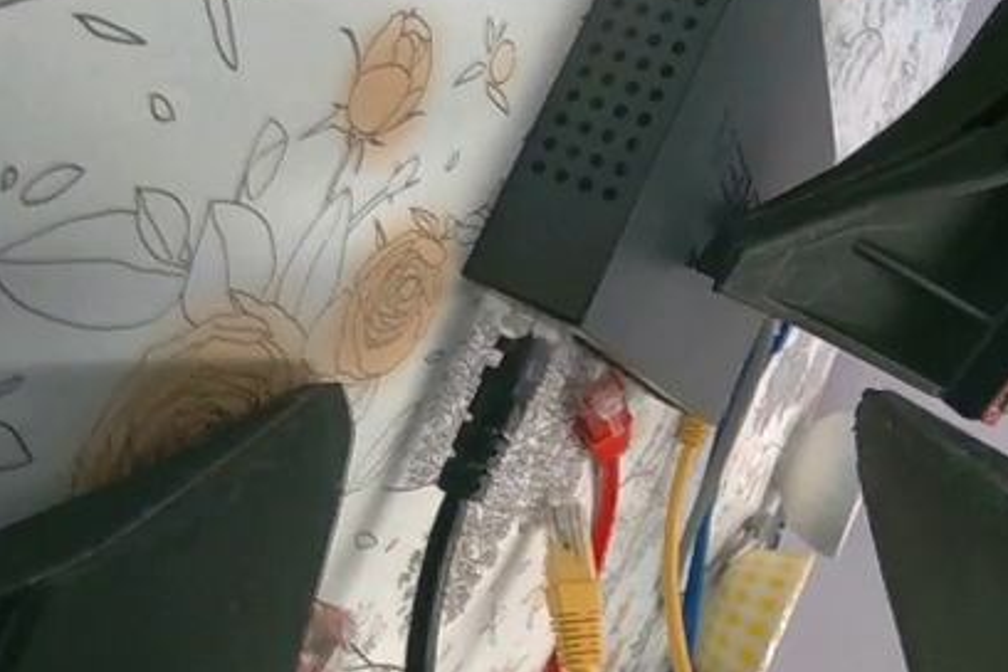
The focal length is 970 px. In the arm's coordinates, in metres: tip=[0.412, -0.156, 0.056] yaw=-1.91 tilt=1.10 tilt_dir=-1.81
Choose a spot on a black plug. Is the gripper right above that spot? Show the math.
Black plug: at (483, 408)
Going straight down, the gripper lands at: (396, 321)
Gap right in the picture ~ 0.006 m
Gap up in the picture ~ -0.024 m
Picture right, in the arm's axes = (cos(yaw), sin(yaw)) = (cos(-1.91), sin(-1.91)) = (-0.333, -0.943)
Picture up, in the arm's axes = (-sin(yaw), cos(yaw)) = (0.943, -0.333)
Move = gap right * picture right + gap up * picture up = 0.006 * (-0.333, -0.943) + (-0.024) * (0.943, -0.333) = (-0.025, 0.002) m
Goal = tip + move = (0.412, -0.156) + (-0.025, 0.002) = (0.387, -0.154) m
Length of the move = sqrt((-0.025)**2 + 0.002**2) = 0.025 m
Lined up (within 0.02 m)? 0.025 >= 0.02, so no
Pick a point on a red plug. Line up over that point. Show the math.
Red plug: at (606, 408)
Going straight down, the gripper lands at: (396, 321)
Gap right in the picture ~ 0.056 m
Gap up in the picture ~ -0.082 m
Picture right, in the arm's axes = (cos(yaw), sin(yaw)) = (cos(-1.91), sin(-1.91)) = (-0.333, -0.943)
Picture up, in the arm's axes = (-sin(yaw), cos(yaw)) = (0.943, -0.333)
Move = gap right * picture right + gap up * picture up = 0.056 * (-0.333, -0.943) + (-0.082) * (0.943, -0.333) = (-0.096, -0.026) m
Goal = tip + move = (0.412, -0.156) + (-0.096, -0.026) = (0.316, -0.182) m
Length of the move = sqrt((-0.096)**2 + (-0.026)**2) = 0.099 m
Lined up before moving (within 0.02 m)? 0.099 >= 0.02, so no
